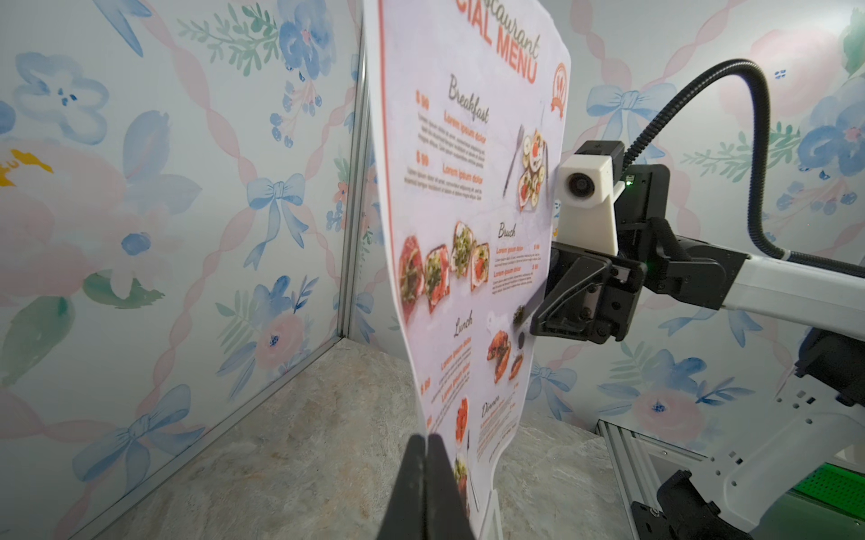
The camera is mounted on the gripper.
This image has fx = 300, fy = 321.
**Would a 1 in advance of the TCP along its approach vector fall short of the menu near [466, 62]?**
Yes

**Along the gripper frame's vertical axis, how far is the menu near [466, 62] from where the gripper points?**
4.0 in up

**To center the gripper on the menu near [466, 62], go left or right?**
Right

